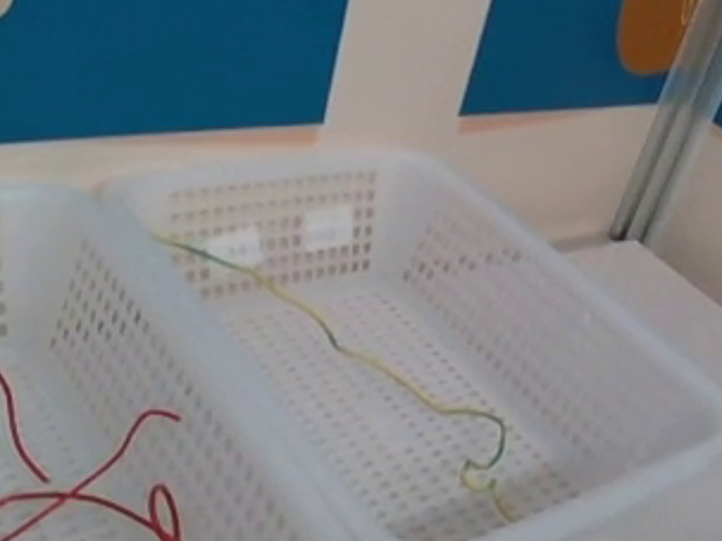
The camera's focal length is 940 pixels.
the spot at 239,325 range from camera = 26 inches.
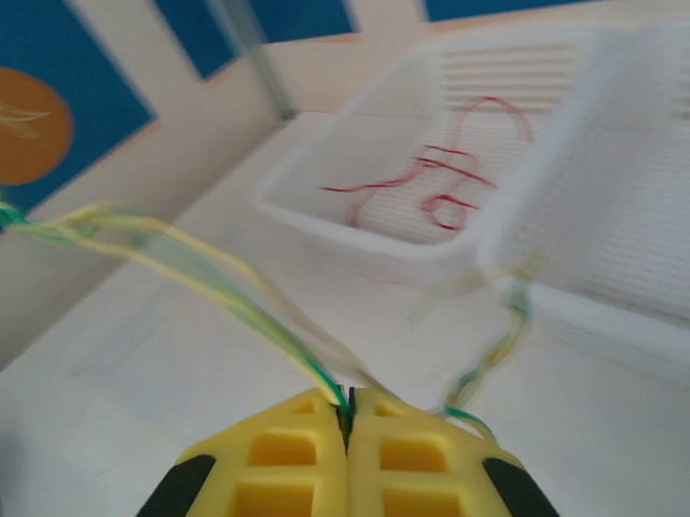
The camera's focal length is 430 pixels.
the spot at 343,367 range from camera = 15 inches.
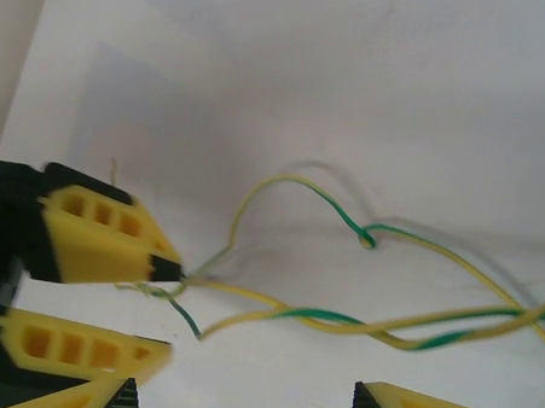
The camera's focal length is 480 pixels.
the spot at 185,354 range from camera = 11 inches.
